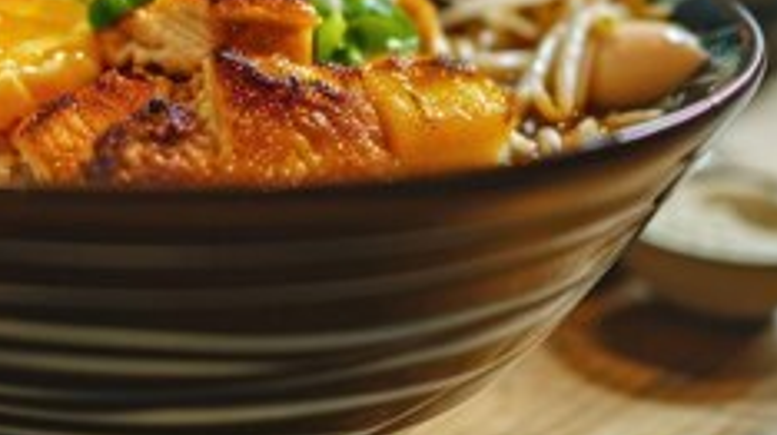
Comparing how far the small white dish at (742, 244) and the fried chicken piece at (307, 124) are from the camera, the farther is the small white dish.
